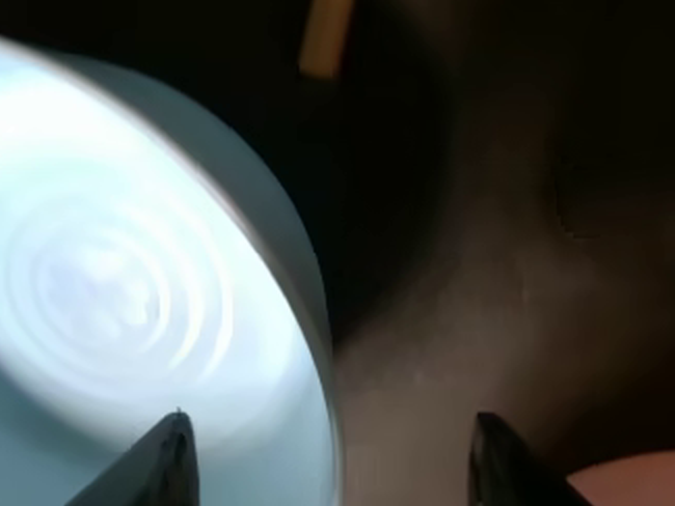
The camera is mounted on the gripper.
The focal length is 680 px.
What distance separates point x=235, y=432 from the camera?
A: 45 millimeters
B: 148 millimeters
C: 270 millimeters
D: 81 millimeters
B
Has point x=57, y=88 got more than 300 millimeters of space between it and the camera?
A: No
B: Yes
A
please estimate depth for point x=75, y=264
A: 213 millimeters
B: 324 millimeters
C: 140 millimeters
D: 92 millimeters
C
